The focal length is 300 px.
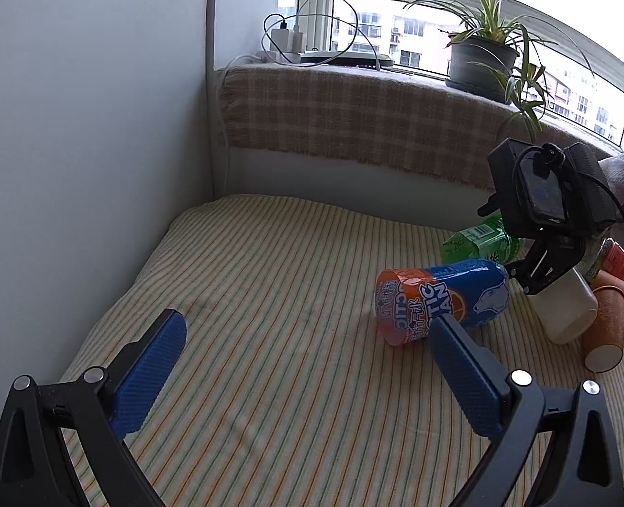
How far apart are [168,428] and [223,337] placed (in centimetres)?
9.5

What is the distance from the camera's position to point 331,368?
0.742 feet

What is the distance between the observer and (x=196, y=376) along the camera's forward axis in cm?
20.5

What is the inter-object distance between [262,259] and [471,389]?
0.28 meters

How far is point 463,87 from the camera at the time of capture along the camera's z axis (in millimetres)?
425

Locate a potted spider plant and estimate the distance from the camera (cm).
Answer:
(485, 53), 36.5 cm

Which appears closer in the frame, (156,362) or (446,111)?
(156,362)

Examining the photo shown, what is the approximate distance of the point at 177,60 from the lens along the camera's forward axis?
307mm

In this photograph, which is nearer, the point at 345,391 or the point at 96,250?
the point at 345,391

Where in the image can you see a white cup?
(566, 311)

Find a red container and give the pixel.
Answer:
[621,260]

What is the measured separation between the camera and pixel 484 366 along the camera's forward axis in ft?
0.24

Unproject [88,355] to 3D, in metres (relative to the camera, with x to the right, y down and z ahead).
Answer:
(-0.201, 0.098, 0.199)

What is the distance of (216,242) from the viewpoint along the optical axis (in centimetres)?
34.3

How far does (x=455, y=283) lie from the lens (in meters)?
0.23

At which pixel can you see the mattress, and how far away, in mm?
[255, 311], 268 mm

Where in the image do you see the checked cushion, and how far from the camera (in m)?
(351, 119), 0.391 m

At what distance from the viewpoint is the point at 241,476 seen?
0.15 metres

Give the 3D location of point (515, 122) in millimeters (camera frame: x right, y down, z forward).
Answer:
(302, -184, 325)

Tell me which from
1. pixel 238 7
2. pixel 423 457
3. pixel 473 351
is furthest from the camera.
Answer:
pixel 238 7

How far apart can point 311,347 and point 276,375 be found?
40mm

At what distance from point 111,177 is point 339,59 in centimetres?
52.7

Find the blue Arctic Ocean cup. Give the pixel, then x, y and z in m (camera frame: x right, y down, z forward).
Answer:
(441, 299), at (0.104, 0.038, 0.220)
